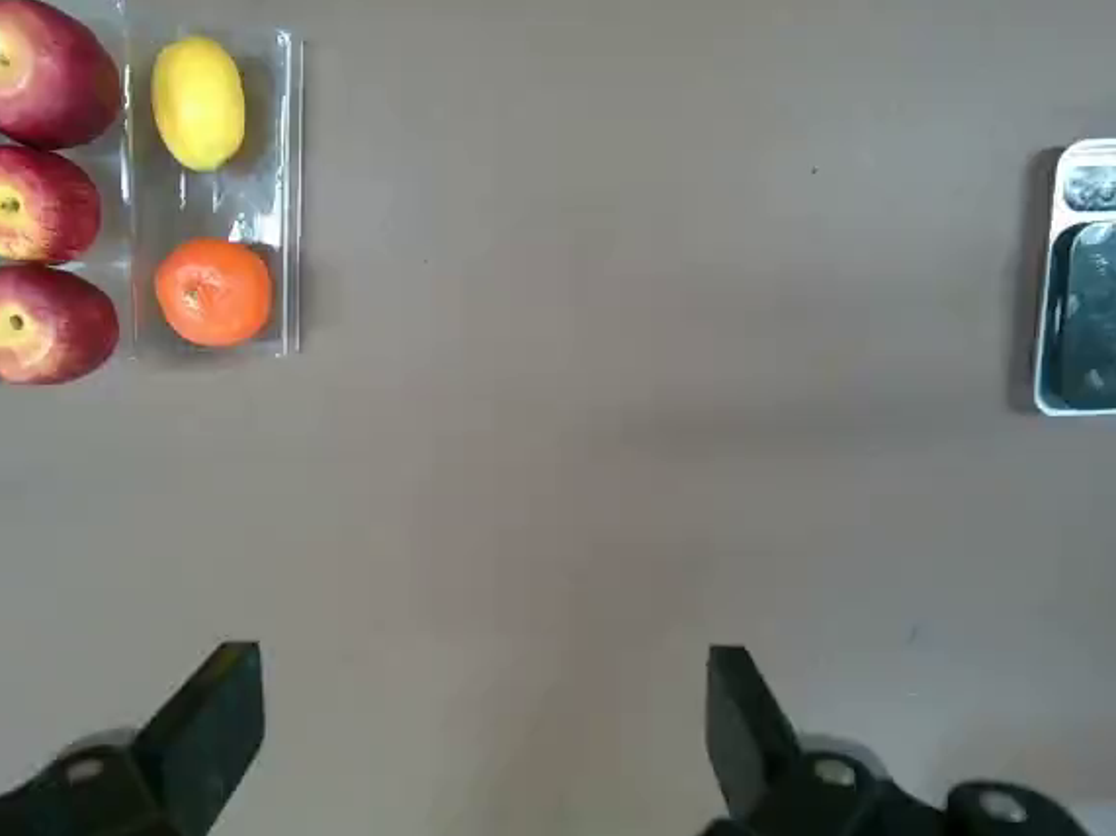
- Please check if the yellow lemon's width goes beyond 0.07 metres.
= no
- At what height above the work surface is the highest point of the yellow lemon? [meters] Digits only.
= 0.077
